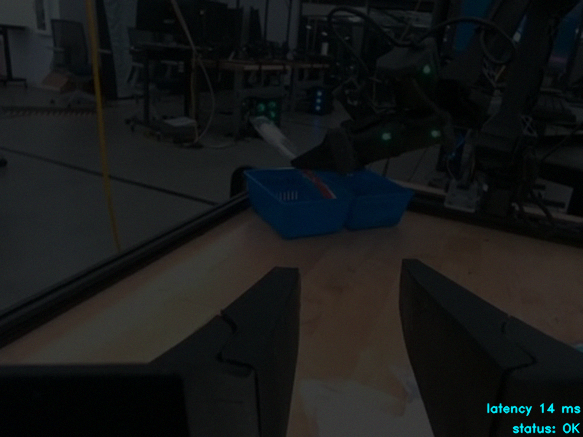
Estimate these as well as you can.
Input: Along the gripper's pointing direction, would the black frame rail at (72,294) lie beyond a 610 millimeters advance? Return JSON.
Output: {"value": false}
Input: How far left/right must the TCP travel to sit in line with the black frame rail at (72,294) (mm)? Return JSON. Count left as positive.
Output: {"left_mm": 229}
